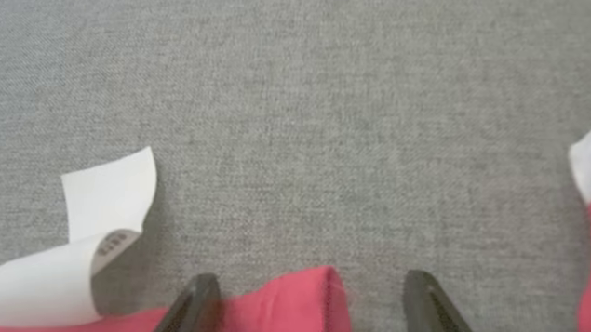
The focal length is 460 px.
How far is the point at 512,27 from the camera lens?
0.14m

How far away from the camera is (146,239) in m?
0.11

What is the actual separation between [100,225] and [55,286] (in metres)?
0.03

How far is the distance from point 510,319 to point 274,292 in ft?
0.16

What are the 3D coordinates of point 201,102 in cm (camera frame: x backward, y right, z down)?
(-13.7, -2.7, -1.8)

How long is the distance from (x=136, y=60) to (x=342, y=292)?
103mm

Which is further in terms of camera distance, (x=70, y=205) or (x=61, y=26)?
(x=61, y=26)

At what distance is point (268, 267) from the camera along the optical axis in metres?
0.10

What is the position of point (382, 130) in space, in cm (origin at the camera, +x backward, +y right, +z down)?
(-12.1, 2.2, -0.9)

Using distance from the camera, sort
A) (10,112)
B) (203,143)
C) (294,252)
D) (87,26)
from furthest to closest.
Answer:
1. (87,26)
2. (10,112)
3. (203,143)
4. (294,252)

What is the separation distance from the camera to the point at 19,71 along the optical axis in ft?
0.53

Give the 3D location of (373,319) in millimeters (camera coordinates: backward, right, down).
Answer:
(-92, 16, 32)

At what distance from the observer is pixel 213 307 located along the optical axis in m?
0.09

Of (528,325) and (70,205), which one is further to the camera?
(70,205)

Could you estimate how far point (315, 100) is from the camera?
0.428 ft

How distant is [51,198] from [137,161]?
0.082 feet

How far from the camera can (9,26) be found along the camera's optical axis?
0.18 meters

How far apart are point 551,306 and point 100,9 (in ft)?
0.56

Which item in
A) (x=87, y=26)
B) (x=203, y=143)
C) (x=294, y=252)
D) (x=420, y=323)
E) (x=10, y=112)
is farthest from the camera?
(x=87, y=26)

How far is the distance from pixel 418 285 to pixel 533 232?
0.099 ft

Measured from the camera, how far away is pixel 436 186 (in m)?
0.11

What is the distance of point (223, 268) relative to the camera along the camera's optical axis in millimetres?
104

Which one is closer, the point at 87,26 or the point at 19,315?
the point at 19,315
